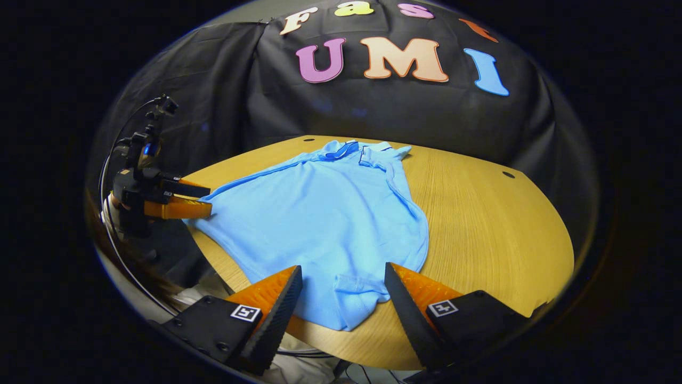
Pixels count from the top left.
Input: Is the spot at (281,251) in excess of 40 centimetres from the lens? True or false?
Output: false
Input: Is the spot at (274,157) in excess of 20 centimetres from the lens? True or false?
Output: true
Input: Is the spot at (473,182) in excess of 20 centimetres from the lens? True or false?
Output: true
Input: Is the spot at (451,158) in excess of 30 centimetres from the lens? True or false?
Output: true
